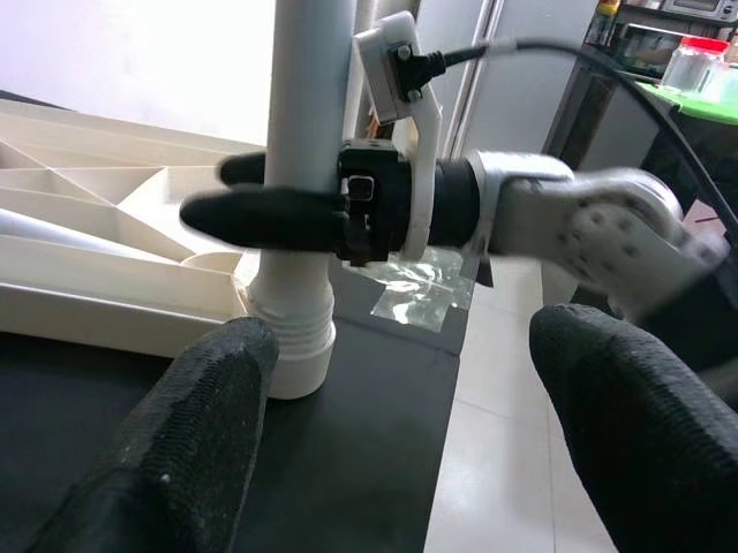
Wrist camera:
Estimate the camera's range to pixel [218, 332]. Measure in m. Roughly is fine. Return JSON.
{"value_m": 0.09}
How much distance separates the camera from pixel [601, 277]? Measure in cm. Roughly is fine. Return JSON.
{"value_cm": 24}
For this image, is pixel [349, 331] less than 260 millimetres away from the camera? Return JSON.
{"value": false}
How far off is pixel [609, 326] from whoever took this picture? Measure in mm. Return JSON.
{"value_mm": 83}
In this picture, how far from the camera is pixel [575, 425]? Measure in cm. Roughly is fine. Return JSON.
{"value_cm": 8}
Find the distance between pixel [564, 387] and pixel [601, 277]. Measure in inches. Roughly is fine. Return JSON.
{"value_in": 7}
